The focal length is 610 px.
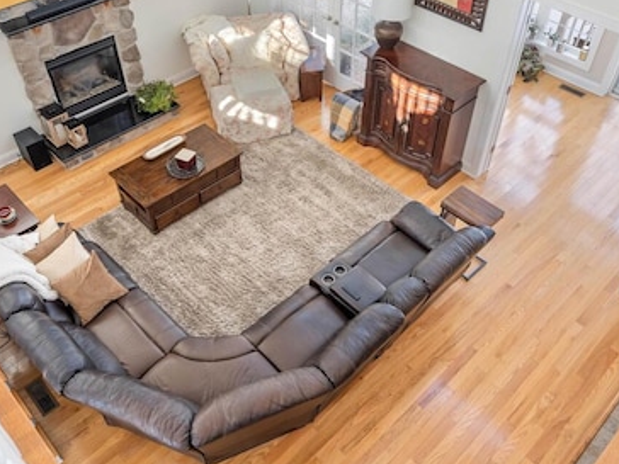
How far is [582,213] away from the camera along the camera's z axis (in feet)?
19.1

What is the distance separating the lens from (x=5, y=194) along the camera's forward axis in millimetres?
5217

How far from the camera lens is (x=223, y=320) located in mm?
4906

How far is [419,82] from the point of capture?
5.53 m

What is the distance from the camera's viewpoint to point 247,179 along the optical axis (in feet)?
19.9

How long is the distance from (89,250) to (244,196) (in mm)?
1757

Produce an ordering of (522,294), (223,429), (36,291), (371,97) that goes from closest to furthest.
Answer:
(223,429) < (36,291) < (522,294) < (371,97)

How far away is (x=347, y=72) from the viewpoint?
709 centimetres

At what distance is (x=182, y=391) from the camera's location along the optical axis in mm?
3895

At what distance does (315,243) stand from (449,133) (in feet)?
5.36

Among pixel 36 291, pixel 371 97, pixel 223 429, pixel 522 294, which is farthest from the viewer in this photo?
pixel 371 97

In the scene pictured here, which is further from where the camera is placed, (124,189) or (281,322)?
(124,189)

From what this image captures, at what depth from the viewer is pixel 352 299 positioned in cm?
427

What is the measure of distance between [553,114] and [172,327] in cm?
509

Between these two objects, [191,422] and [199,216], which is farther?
[199,216]

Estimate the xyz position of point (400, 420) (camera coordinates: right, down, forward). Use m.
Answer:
(0.64, 1.32, 4.34)

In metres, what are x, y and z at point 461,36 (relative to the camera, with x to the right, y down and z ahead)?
(1.38, -1.78, 5.46)

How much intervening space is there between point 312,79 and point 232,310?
3164 millimetres

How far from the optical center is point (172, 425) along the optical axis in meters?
3.29

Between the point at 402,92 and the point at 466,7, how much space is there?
3.15 feet

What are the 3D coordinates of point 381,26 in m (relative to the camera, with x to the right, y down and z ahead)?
(0.68, -1.95, 5.67)

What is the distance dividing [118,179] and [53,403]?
2055 millimetres

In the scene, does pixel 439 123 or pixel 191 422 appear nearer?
pixel 191 422
